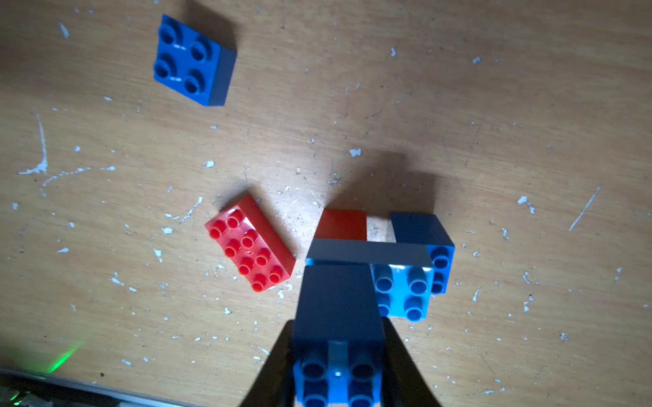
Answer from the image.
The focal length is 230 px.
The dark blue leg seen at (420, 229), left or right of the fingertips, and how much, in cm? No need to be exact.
6 right
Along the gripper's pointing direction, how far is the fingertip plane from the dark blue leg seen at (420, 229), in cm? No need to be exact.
6
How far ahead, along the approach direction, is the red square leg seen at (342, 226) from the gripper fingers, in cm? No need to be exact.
6
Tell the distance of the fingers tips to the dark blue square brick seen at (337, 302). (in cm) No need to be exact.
2
